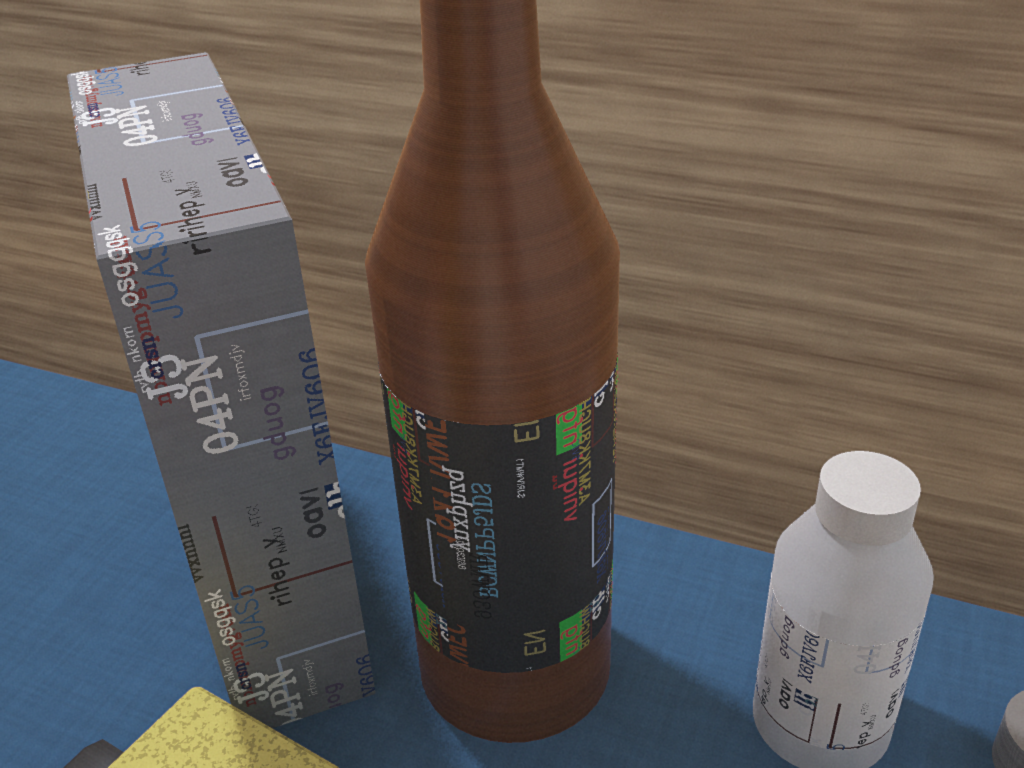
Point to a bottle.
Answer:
(843, 616)

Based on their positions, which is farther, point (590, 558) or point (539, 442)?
point (590, 558)

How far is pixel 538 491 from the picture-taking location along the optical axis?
1.076ft

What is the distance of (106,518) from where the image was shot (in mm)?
508

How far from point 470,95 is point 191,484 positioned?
0.490 feet

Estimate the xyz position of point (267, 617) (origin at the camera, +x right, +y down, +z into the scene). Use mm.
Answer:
(-86, 82, 375)

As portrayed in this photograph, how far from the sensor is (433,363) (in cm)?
30.3

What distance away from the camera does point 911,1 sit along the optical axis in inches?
17.43

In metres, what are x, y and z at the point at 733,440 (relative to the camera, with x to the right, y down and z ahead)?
(0.125, 0.032, 0.606)

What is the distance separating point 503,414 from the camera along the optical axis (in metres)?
0.308

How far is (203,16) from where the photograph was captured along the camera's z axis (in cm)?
58.7

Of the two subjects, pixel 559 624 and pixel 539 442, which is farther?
pixel 559 624

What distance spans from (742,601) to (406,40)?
32.1 cm

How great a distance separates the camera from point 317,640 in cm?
39.0

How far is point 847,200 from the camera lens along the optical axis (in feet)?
1.644

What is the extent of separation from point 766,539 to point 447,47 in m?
0.440

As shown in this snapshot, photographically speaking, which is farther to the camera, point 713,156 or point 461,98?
point 713,156

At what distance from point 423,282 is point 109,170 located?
0.112m
